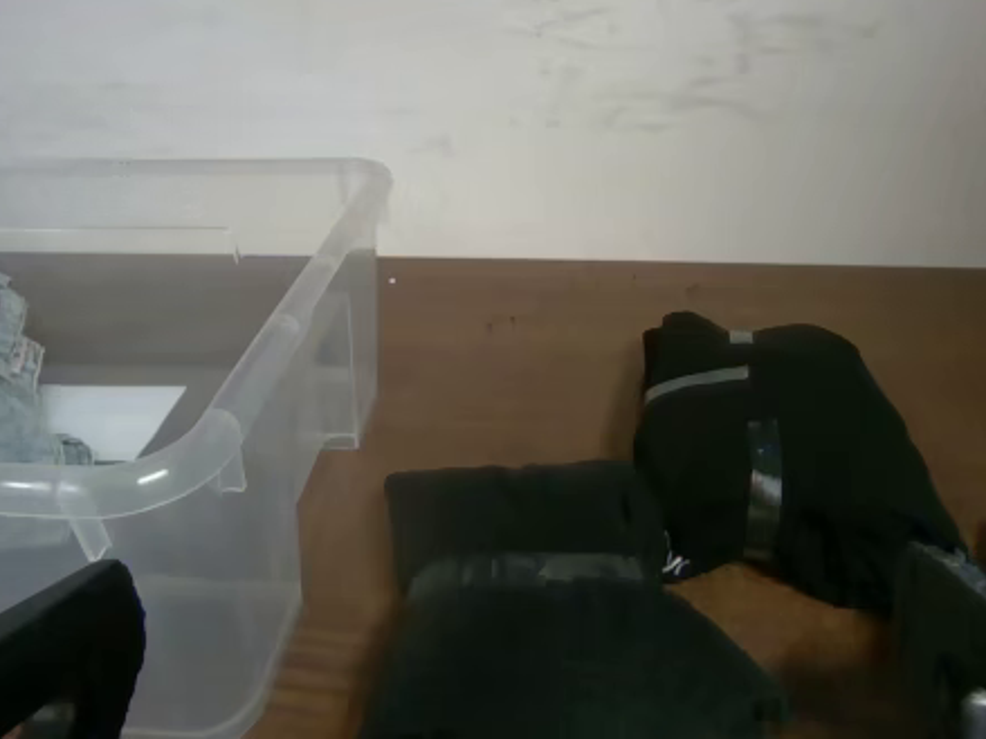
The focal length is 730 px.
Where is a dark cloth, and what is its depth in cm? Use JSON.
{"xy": [859, 506], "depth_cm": 29.2}
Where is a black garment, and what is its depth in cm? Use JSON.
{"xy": [578, 659], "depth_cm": 23.9}
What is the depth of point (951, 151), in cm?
55.4
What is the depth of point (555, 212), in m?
0.61
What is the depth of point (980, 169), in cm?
55.9
